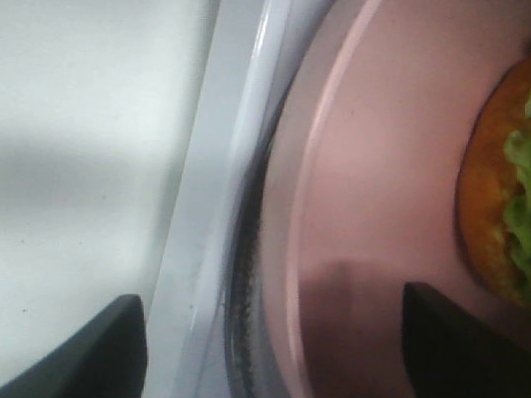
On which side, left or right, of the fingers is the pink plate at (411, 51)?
Right.
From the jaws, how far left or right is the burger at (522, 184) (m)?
0.079 m to the right.
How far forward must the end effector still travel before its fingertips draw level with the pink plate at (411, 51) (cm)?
5.8 cm.
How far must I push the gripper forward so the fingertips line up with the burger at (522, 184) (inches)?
1.7 in.
